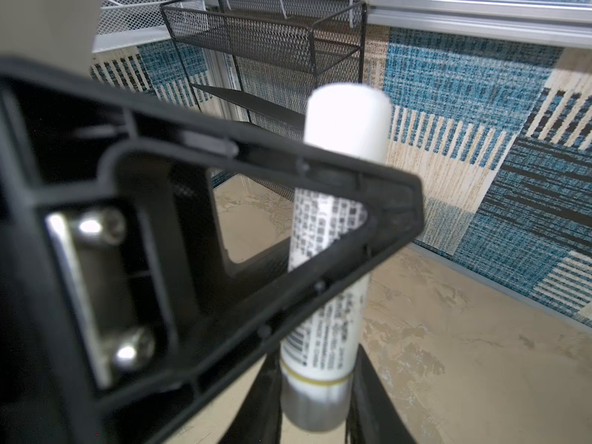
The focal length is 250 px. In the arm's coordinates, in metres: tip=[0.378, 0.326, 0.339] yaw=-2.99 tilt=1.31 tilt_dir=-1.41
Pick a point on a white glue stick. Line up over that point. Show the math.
White glue stick: at (348, 113)
Going straight down, the gripper lands at: (313, 361)
Error right in the picture ≈ 0.010 m
Error up in the picture ≈ 0.027 m
Picture right, in the arm's axes = (cos(yaw), sin(yaw)) = (cos(-2.99), sin(-2.99)) = (-0.989, -0.151)
Picture up, in the arm's axes = (-sin(yaw), cos(yaw)) = (0.151, -0.989)
Move = error right · picture right + error up · picture up = 0.010 · (-0.989, -0.151) + 0.027 · (0.151, -0.989) = (-0.006, -0.028) m
New position = tip + move = (0.378, 0.326) + (-0.006, -0.028) = (0.372, 0.298) m
Length of the move = √((-0.006)² + (-0.028)²) = 0.029 m
Lined up to begin with (within 0.02 m)? 0.029 ≥ 0.02, so no
